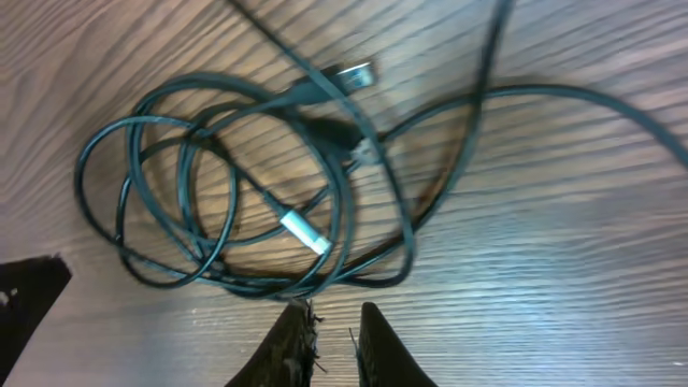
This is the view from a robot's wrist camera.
1. depth of the silver plug at (306, 230)
(Unit: cm) Roughly is fine.
About 20 cm.
2. Q: distance between point (640, 277) and the silver plug at (306, 230) (cm)? Roughly is fine.
About 16 cm.
3. Let me check the distance from point (362, 38) to point (228, 37). (Unit: cm) Roughly is fine.
About 7 cm.
4. Between point (327, 29) and point (672, 211), how far is it (cm)? Roughly is fine.
About 17 cm.
5. Is the gap between the camera and point (672, 211) smaller than 10 cm?
No.
6. camera to point (134, 128) distance pls
(Unit: cm) Roughly is fine.
About 22 cm.
